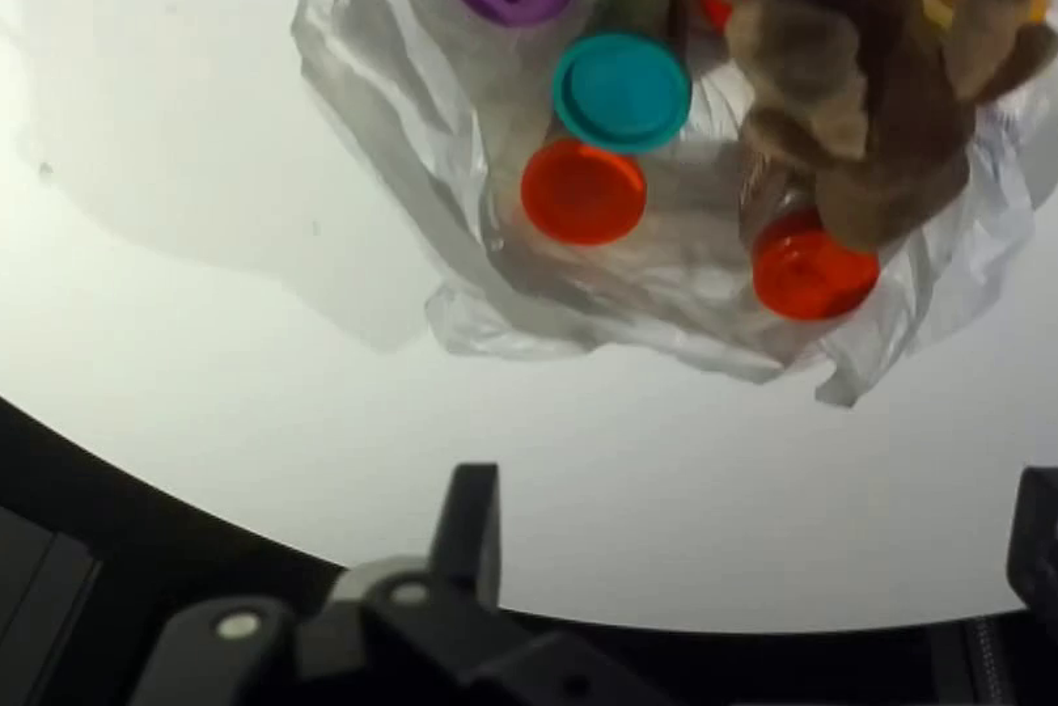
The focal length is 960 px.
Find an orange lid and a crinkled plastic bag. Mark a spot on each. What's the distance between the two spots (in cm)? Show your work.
Orange lid: pixel (583, 182), depth: about 38.4 cm
Crinkled plastic bag: pixel (432, 81), depth: about 31.5 cm
Difference across the image: about 5.3 cm
Depth difference = 38.4 - 31.5 = 6.9 cm
Straight-line distance = sqrt(difference across the image^2 + depth difference^2) = sqrt(5.3^2 + 6.9^2) = 8.7 cm
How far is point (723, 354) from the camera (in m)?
0.356
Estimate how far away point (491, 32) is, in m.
0.389
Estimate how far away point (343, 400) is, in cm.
60.4
